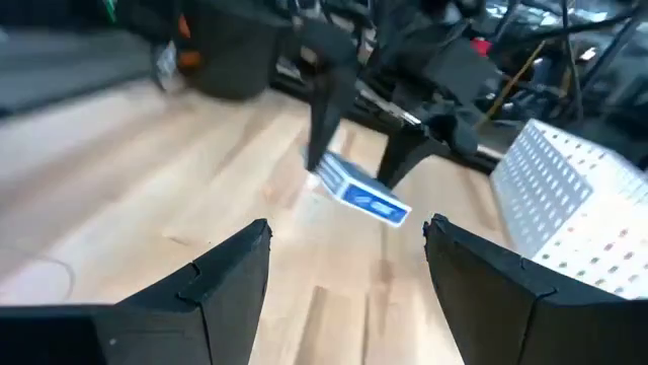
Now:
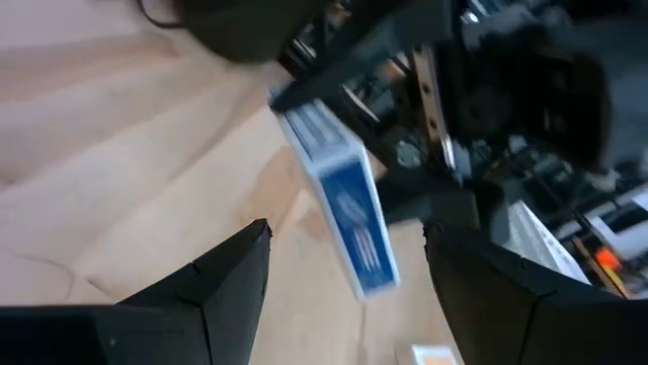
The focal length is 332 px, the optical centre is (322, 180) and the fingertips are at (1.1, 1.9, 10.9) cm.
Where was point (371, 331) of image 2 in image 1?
[393, 247]
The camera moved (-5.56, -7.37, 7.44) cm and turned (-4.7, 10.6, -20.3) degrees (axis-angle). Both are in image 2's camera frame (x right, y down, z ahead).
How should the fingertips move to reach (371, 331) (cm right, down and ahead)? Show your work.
In image 1: (393, 247)
Lens distortion: small
Corrected for the turn = (393, 247) rotated by (4.7, -10.6, 20.3) degrees = (309, 228)
Parallax in y = 228 − 331 = -103 px
Pixels from centre = 228 − 180 = 48 px
Depth = (focal length × move down − pixels from centre × move ahead) / parallax = (332 × (-7.37) − 48 × 7.44) / (-103) = (-2446.84 − 357.12) / (-103) = -2803.96 / (-103) = 27.2 cm
Right of the camera = (x − centre x) × depth / focal length = (371 − 322) × 27.2 / 332 = 4.0 cm
Down from the camera = (y − centre y) × depth / focal length = (331 − 180) × 27.2 / 332 = 12.4 cm
Offset = (right, down, depth) − fingertips = (4.0, 12.4, 27.2) − (1.1, 1.9, 10.9) = (2.9, 10.5, 16.3) cm
Between the fingers? no
